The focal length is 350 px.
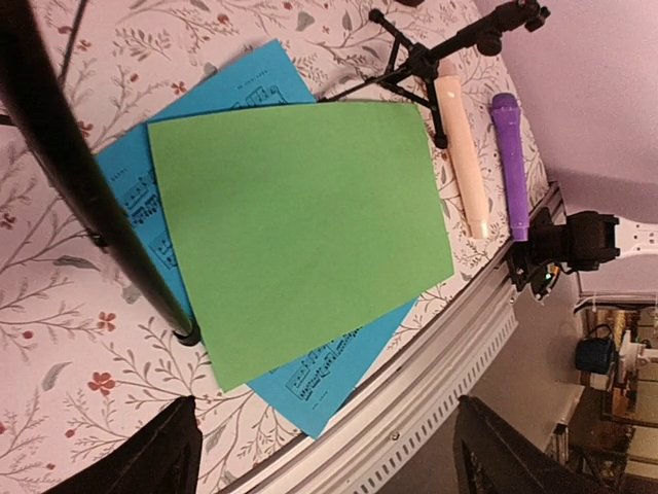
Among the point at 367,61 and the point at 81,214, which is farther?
the point at 367,61

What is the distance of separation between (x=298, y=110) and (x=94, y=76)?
17.6cm

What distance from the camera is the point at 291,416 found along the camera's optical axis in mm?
278

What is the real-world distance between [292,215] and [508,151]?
37.3 cm

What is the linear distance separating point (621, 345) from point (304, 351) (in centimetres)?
130.6

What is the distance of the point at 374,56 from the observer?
36.5cm

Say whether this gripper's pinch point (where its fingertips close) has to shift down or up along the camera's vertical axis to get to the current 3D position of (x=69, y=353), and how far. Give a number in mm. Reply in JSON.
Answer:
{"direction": "down", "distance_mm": 26}

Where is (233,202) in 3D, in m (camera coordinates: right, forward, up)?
(-0.072, 0.265, 0.031)

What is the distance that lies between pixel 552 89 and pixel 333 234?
58.1 cm

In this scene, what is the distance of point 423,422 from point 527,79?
2.141 ft

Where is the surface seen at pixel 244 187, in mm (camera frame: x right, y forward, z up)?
(-65, 270, 43)

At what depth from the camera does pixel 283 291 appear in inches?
11.21

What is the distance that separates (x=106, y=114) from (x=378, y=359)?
32.7 centimetres

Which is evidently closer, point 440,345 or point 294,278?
point 294,278

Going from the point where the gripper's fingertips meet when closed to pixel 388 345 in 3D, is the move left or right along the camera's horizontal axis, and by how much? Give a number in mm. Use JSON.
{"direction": "right", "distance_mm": 63}

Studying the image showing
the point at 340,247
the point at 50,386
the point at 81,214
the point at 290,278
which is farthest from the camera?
the point at 340,247

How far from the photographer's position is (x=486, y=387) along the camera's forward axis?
436 millimetres

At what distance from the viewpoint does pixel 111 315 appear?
0.212 meters

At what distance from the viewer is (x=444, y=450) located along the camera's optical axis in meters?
0.384

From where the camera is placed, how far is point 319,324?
0.300m

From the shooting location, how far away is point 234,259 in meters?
0.264

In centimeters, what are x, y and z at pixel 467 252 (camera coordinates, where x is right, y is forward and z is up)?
(18.1, 42.5, -1.3)

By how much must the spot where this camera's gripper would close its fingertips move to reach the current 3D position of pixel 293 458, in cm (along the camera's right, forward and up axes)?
(-3.0, 18.2, -14.3)

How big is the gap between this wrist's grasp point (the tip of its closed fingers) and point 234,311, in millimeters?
180

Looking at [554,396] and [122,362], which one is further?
[554,396]

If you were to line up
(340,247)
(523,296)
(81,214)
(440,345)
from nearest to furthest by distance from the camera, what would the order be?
(81,214)
(340,247)
(440,345)
(523,296)

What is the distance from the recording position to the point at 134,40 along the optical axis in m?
0.226
